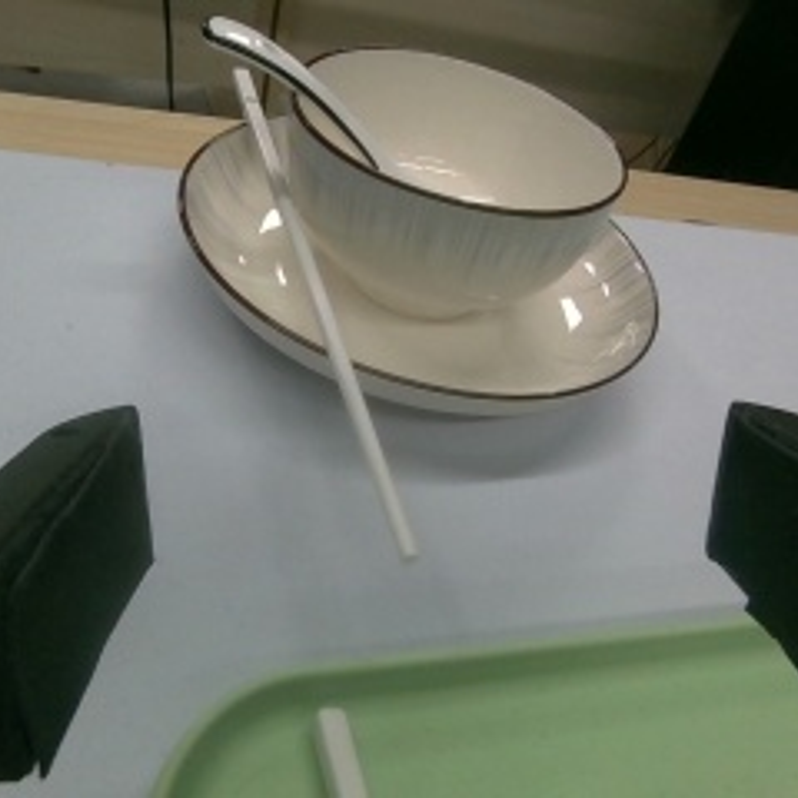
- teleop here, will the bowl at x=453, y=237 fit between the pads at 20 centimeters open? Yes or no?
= Yes
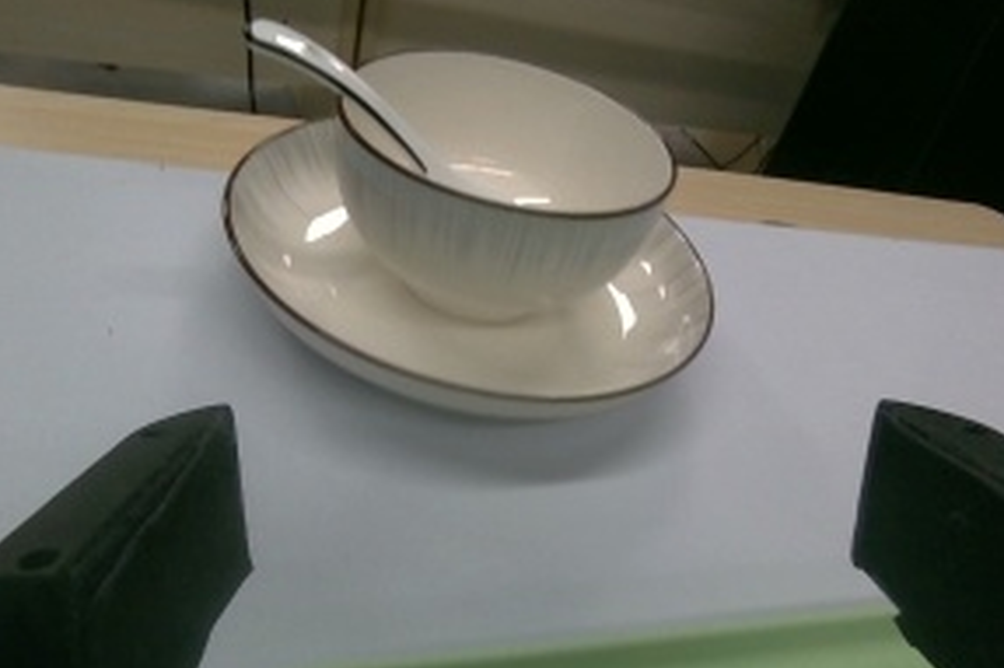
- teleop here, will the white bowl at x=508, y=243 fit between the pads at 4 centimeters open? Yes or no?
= No
